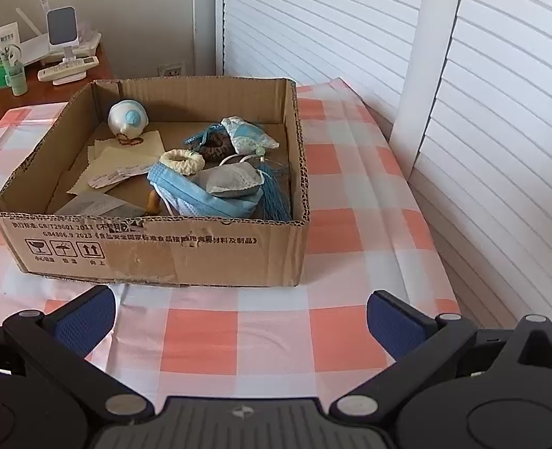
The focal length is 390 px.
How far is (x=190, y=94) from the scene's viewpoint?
44.7 cm

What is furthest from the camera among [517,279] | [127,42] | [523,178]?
[127,42]

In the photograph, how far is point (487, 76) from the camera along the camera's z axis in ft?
1.08

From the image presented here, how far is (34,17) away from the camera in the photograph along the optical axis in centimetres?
76.5

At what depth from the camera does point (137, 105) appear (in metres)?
0.41

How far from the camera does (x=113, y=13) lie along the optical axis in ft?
2.87

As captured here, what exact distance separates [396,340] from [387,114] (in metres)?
0.49

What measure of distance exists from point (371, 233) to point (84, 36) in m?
0.84

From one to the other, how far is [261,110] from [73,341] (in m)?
0.41

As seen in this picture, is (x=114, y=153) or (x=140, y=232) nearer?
(x=140, y=232)

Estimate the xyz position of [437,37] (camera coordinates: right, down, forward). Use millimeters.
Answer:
(180, -199, 365)

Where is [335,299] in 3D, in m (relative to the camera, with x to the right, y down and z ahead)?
(0.049, 0.061, 0.314)

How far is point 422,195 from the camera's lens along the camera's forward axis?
1.571ft

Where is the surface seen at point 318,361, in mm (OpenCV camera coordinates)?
(32, 100, 275)

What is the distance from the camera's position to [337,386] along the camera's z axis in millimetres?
261

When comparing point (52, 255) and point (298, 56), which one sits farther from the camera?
point (298, 56)

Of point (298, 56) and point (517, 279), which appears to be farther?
point (298, 56)

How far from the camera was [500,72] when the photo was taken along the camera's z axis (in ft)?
1.03

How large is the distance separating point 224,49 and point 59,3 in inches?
18.93

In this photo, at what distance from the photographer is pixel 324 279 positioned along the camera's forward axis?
0.33 m

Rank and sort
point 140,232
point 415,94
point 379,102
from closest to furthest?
point 140,232
point 415,94
point 379,102

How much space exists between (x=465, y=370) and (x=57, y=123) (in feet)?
1.34

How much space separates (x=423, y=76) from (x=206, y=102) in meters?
0.26
